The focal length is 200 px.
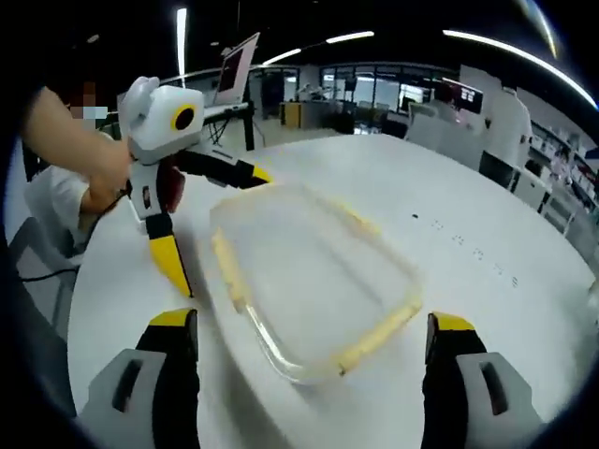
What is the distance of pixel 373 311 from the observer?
0.167 m

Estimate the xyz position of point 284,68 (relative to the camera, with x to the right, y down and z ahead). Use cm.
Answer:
(-58.8, -434.8, 412.4)

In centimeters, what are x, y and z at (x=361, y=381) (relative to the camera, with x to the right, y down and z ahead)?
(4.3, 11.9, 11.5)

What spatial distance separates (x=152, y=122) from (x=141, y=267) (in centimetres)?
19.4

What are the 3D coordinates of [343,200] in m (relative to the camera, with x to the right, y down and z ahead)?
(0.062, -0.045, 0.326)

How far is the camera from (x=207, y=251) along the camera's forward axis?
0.229 metres

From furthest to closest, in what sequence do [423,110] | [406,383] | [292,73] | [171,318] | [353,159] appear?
[292,73], [423,110], [353,159], [406,383], [171,318]

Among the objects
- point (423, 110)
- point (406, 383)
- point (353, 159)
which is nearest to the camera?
point (406, 383)

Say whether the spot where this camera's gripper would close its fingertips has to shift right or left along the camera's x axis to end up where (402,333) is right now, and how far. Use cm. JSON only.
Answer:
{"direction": "right", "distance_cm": 7.5}

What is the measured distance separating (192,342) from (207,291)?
0.117 meters

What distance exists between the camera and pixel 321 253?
0.229 m

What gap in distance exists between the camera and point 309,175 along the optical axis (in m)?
0.410

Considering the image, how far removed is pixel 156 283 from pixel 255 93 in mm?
5468

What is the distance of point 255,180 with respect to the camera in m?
0.220

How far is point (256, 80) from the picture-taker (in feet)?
13.189

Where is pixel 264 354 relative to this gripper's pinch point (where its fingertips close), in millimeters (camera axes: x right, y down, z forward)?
(-46, 48, 8)

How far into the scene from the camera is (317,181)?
1.259ft

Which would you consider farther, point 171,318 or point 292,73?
point 292,73

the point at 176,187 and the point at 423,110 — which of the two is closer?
the point at 176,187

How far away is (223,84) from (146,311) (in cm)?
78.7

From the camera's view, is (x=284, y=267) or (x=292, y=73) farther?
(x=292, y=73)

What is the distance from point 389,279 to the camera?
0.645ft

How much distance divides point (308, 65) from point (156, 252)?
20.604 feet

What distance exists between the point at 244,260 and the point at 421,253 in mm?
220

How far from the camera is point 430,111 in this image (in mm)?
1353

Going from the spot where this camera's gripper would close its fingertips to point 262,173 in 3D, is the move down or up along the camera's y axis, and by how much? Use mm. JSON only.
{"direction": "up", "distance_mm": 119}

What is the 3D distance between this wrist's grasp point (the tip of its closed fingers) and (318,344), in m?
0.044
